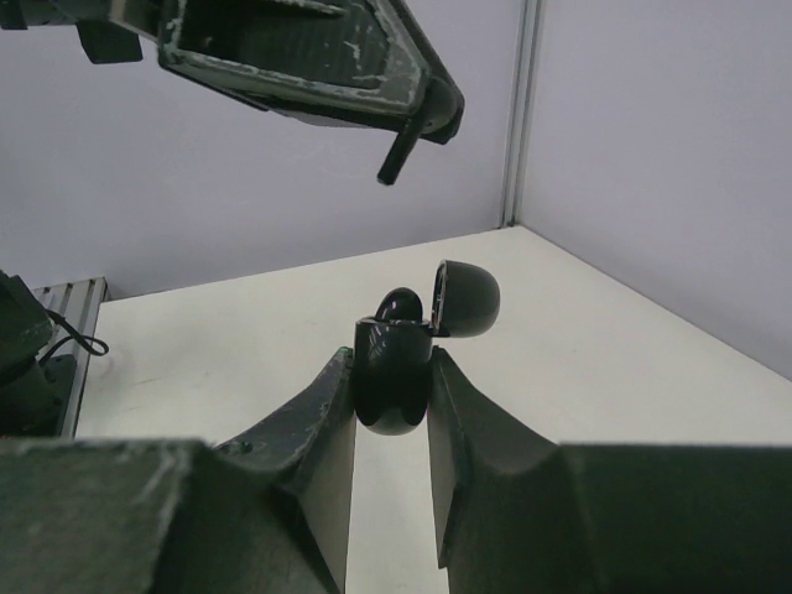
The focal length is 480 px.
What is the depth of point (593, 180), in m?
0.745
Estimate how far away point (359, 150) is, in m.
0.789
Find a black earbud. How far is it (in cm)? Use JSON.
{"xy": [391, 368], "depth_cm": 12.1}
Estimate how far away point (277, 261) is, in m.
0.826
